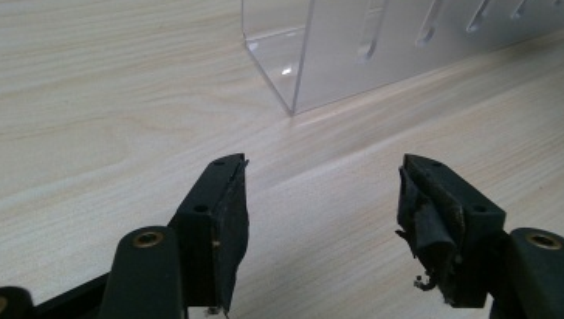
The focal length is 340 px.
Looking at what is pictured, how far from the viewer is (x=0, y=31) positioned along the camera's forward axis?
0.201 metres

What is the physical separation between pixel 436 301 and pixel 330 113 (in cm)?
10.6

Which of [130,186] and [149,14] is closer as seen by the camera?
[130,186]

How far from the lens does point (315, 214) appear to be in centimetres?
15.4

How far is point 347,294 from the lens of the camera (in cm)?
13.5

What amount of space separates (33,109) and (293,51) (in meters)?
0.144

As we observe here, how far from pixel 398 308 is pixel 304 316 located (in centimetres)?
3.9

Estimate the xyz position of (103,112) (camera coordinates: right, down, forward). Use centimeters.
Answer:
(-9.1, -2.4, 17.5)

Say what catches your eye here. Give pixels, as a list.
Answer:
- clear rack (371,41)

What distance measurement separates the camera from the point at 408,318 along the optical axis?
132 millimetres

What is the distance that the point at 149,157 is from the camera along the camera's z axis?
16.3cm

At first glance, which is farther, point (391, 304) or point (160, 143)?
point (160, 143)

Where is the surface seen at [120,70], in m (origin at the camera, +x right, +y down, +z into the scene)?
(-0.091, -0.050, 0.192)

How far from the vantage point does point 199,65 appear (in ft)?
0.655

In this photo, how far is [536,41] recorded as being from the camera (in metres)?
0.248

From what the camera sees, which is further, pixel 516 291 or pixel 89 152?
pixel 89 152

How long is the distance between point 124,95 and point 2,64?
0.069 metres

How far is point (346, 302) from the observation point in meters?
0.133
